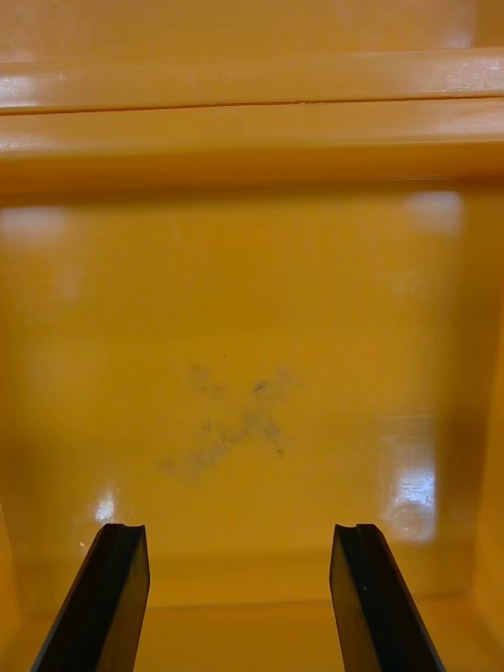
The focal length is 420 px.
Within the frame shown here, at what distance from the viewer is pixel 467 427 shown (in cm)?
24.7

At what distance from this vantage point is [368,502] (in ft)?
0.846

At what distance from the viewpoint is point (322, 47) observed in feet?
0.642

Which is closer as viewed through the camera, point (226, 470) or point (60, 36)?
point (60, 36)

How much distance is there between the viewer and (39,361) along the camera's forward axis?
0.229 metres

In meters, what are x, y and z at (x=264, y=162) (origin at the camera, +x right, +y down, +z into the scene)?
(0.008, -0.067, 0.160)

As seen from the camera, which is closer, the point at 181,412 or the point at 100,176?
the point at 100,176

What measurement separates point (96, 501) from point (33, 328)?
0.112 metres

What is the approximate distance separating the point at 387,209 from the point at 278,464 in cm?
15.7

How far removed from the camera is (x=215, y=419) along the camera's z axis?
24.1 cm

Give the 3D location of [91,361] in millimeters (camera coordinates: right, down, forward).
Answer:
(-84, 15, 230)

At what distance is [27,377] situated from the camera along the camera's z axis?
0.232 meters

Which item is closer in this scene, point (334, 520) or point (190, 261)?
point (190, 261)

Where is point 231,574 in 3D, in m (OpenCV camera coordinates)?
(-0.008, 0.156, 0.268)

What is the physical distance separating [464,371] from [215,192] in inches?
6.78

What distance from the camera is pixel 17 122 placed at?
142mm

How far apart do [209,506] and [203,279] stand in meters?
0.139

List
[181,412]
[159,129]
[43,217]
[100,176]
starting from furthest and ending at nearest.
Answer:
[181,412]
[43,217]
[100,176]
[159,129]

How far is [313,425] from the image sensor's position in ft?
0.800

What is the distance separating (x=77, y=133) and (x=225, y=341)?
12.3 centimetres

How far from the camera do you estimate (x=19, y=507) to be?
0.828 feet

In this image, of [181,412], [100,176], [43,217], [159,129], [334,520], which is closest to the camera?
[159,129]

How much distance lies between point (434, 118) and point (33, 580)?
33.5 cm
